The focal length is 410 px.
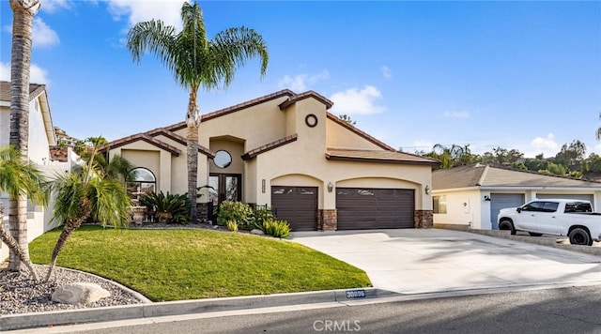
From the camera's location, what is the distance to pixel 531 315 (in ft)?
22.4

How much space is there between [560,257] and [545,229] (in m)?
3.87

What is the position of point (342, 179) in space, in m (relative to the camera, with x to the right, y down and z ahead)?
(2.05, 0.62, 20.11)

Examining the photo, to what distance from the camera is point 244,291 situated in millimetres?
7797

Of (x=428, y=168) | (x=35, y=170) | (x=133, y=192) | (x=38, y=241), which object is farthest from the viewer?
(x=428, y=168)

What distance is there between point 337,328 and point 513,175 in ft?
70.4

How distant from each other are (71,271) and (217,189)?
1299 cm

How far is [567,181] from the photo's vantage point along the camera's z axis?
2336 cm

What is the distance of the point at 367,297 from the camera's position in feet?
26.7

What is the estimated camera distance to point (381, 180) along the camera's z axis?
21.0 metres

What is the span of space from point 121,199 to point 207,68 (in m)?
10.1

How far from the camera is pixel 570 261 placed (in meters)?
12.9

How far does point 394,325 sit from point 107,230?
9.89m

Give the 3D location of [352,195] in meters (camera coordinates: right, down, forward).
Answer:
(2.60, 1.43, 20.44)

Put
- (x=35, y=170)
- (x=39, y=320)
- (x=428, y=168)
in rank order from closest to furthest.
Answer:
(x=39, y=320) → (x=35, y=170) → (x=428, y=168)

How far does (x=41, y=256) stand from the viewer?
940cm

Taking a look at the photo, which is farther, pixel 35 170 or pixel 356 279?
pixel 356 279

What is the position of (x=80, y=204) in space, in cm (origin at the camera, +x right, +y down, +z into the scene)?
(-384, 65, 716)

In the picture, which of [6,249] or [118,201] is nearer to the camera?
[118,201]

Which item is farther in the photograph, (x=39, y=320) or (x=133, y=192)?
(x=133, y=192)

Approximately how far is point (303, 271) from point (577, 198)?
20.8 meters

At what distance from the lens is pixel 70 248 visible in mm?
10055

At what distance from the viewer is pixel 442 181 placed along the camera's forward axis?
25.9 meters
